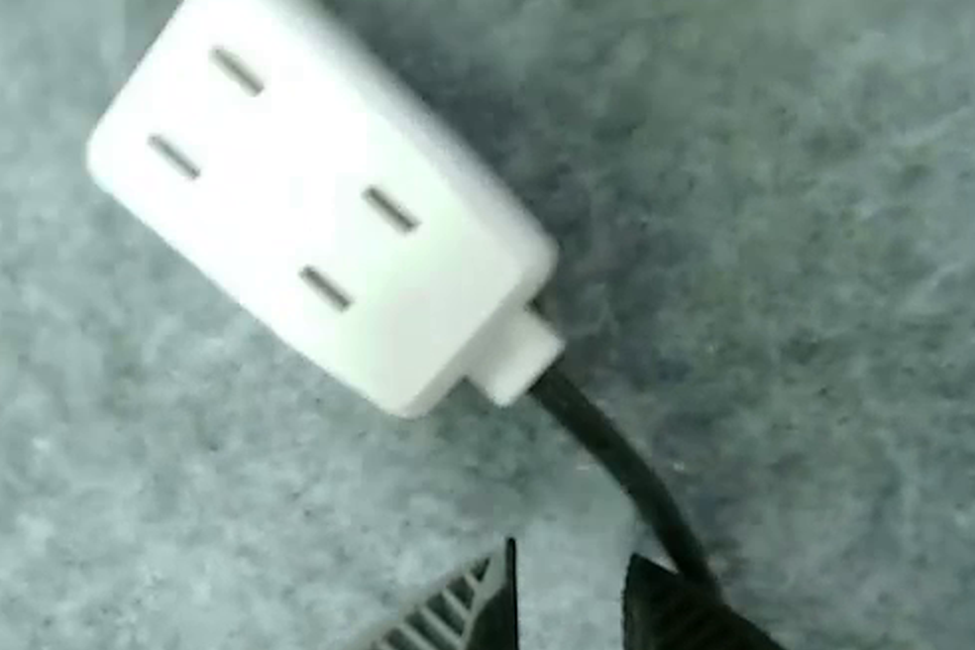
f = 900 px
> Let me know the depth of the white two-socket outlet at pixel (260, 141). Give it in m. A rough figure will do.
Approximately 0.09 metres.
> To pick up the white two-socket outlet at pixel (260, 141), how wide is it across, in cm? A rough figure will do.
Just about 3 centimetres.
